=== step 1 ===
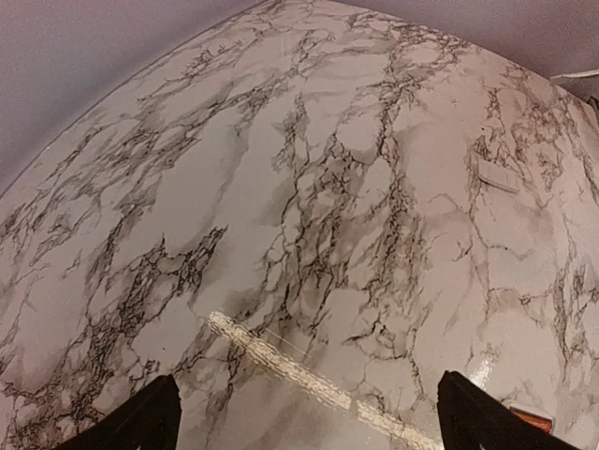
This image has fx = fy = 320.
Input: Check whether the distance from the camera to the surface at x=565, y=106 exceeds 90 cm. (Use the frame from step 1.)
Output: no
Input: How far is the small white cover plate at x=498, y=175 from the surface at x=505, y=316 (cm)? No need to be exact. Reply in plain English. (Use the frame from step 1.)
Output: The distance from the small white cover plate at x=498, y=175 to the surface at x=505, y=316 is 15 cm.
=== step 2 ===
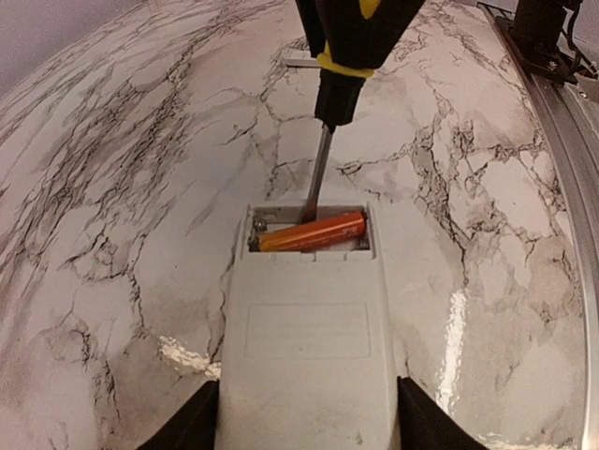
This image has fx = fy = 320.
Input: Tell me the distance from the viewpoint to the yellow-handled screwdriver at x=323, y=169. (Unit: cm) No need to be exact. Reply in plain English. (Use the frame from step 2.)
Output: The camera's distance to the yellow-handled screwdriver at x=323, y=169 comes out to 12 cm.
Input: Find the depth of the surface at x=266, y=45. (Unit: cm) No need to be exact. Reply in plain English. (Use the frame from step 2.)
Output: The surface at x=266, y=45 has a depth from the camera of 26 cm.
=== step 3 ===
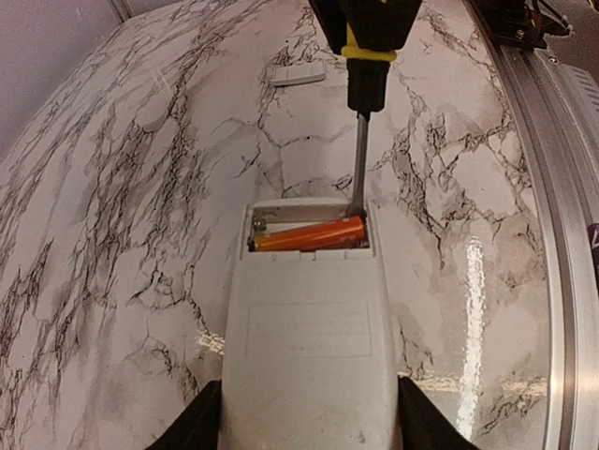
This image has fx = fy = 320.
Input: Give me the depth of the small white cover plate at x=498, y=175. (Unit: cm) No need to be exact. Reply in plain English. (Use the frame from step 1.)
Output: Relative to the camera, the small white cover plate at x=498, y=175 sits at a depth of 29 cm.
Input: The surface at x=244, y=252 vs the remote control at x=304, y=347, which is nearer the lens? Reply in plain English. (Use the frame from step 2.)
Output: When the surface at x=244, y=252 and the remote control at x=304, y=347 are compared by distance to the camera, the closer is the remote control at x=304, y=347.
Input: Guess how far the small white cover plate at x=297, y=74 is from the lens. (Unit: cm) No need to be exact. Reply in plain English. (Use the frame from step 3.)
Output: The small white cover plate at x=297, y=74 is at a depth of 26 cm.
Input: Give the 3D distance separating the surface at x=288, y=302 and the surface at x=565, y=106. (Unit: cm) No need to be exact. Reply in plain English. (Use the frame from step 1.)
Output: The straight-line distance between the surface at x=288, y=302 and the surface at x=565, y=106 is 55 cm.
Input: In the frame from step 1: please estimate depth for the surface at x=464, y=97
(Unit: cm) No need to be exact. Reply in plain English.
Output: The distance from the camera to the surface at x=464, y=97 is 37 cm.
